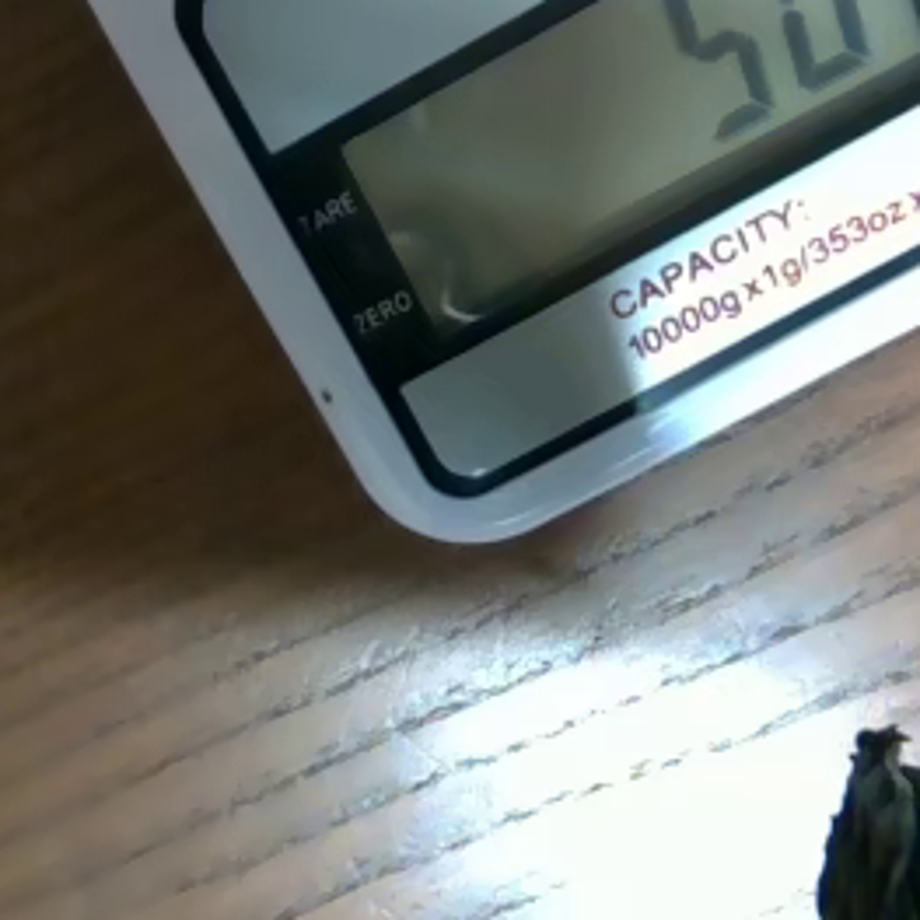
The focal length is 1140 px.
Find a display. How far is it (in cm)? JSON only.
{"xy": [760, 33], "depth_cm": 10.1}
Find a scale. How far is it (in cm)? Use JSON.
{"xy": [641, 85], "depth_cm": 10.2}
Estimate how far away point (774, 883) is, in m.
0.139
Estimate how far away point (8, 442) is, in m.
0.129
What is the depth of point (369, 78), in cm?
10.0
